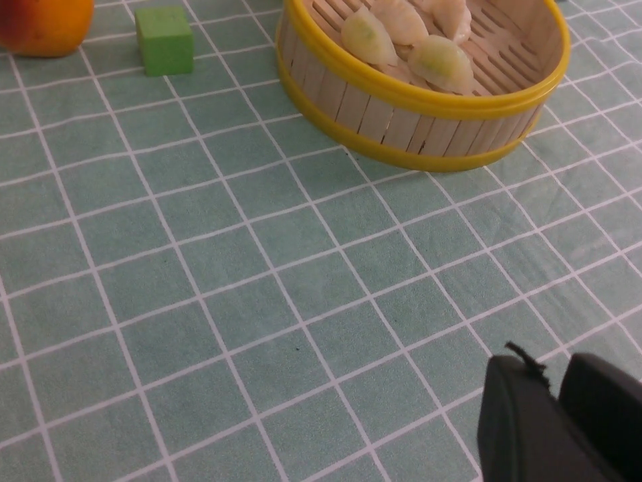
point [640, 167] camera range: 20.5 in.
measured distance point [531, 339] to point [640, 167]: 9.0 in.
point [346, 29] range from camera: 17.7 in.
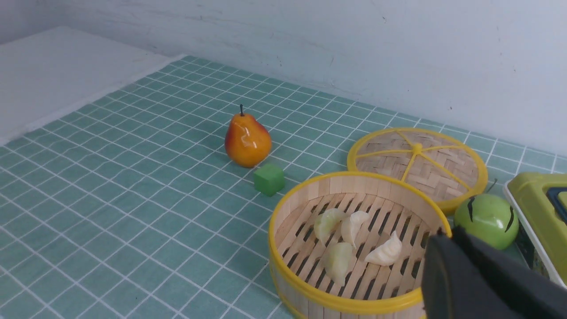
point [223, 42] camera range: 42.2 in.
measured distance point [221, 200] to point [495, 109]: 20.5 in.
point [71, 159] range from camera: 31.1 in.
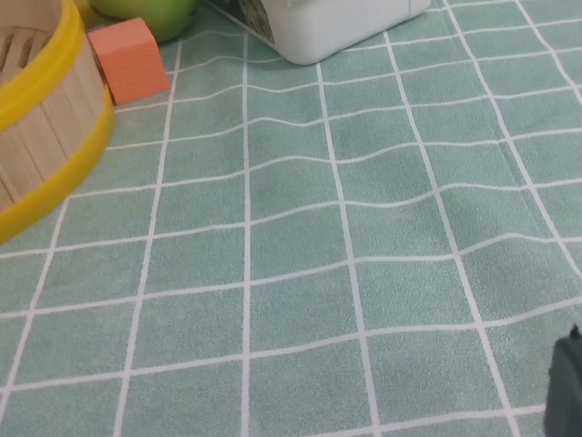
point [540, 362] camera range: 9.7 in.
measured distance point [327, 16] to point [495, 204]: 7.0 in.
point [327, 16] range from camera: 16.5 in.
